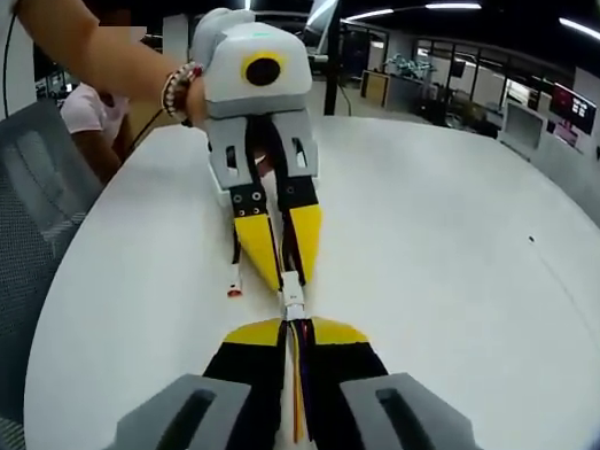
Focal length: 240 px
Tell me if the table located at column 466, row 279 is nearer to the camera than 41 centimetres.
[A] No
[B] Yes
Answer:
[B] Yes
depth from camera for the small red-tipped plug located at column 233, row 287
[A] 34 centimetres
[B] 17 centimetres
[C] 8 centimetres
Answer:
[B] 17 centimetres
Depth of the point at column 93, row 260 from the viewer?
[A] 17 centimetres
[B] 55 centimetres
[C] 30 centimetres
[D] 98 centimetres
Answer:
[A] 17 centimetres
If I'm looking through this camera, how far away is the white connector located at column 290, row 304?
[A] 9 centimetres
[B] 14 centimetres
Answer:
[B] 14 centimetres
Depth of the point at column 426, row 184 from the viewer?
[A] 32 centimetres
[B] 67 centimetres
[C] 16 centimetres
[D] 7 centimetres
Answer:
[A] 32 centimetres
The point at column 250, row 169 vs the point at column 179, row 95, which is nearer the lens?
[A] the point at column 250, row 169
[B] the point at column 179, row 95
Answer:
[A] the point at column 250, row 169
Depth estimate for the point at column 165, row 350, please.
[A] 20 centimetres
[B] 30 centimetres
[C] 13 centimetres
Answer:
[C] 13 centimetres
